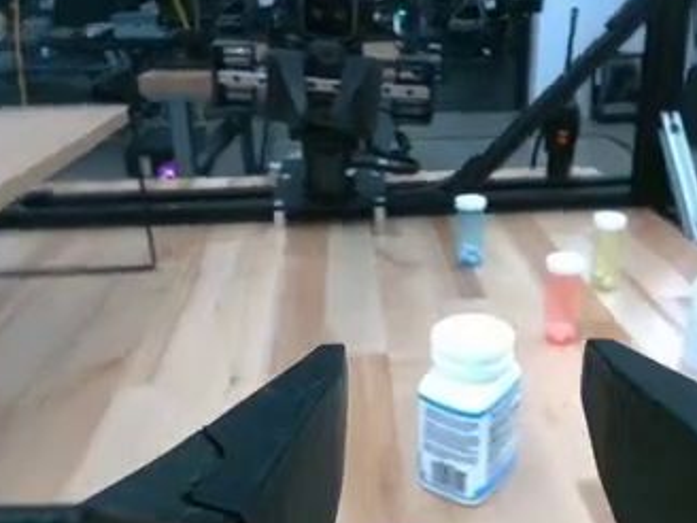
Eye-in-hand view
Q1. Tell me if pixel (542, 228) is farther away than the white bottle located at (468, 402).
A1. Yes

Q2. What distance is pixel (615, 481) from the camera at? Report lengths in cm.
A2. Roughly 9.0 cm.

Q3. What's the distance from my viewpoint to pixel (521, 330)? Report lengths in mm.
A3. That's 504 mm.

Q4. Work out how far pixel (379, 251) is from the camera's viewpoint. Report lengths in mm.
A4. The depth is 659 mm.

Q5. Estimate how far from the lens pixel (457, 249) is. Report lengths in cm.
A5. Looks like 63.5 cm.

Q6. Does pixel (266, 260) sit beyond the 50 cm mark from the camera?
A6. Yes

